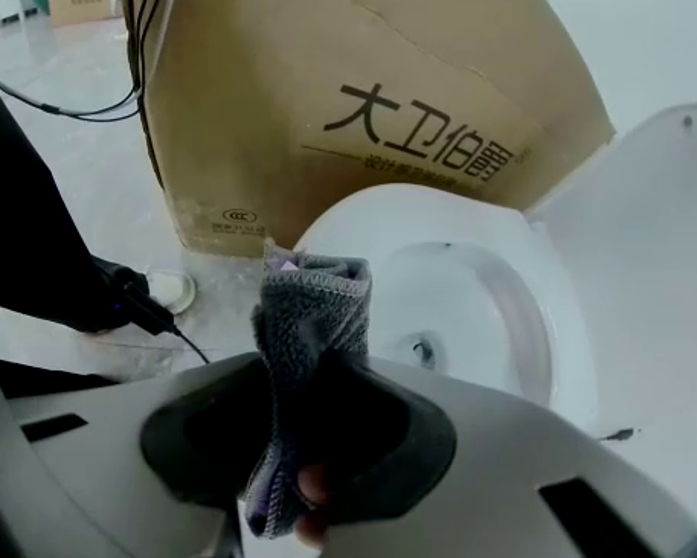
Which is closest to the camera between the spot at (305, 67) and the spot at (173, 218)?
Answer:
the spot at (305, 67)
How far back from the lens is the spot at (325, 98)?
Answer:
21.0 centimetres
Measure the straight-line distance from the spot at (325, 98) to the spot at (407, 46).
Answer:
10.7 centimetres
